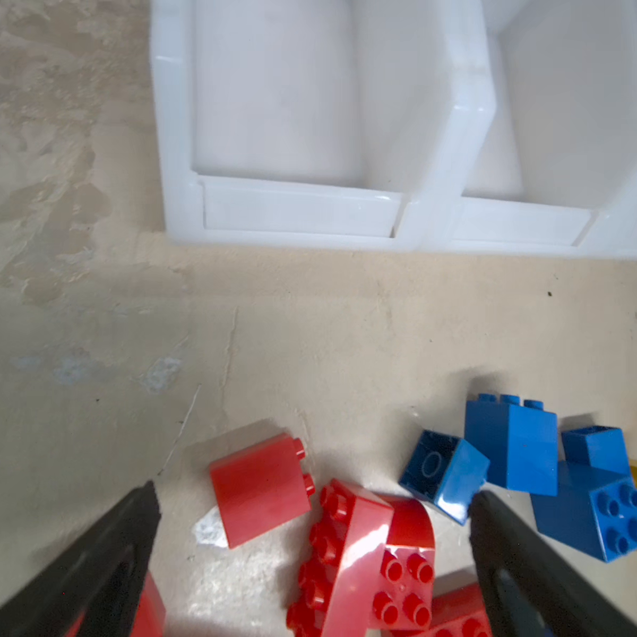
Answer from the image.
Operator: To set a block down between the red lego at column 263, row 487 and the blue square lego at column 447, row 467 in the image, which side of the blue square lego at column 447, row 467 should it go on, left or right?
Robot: Left
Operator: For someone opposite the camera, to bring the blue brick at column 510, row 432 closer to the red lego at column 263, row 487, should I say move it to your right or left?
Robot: Right
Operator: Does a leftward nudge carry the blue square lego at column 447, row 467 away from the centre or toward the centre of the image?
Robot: Toward the centre
